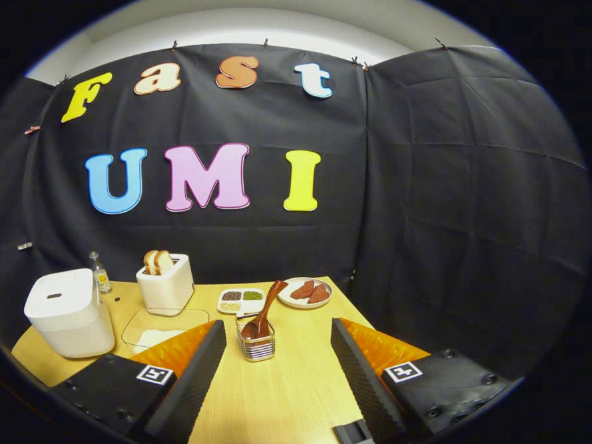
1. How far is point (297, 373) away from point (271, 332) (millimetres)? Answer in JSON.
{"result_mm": 133}
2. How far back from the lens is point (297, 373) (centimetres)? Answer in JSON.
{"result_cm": 36.6}
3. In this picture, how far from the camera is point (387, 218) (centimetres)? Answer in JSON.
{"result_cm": 98.4}
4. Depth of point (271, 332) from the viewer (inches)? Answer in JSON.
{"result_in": 17.1}
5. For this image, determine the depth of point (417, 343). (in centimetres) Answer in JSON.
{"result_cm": 72.6}
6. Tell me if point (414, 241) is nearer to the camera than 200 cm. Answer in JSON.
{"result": true}
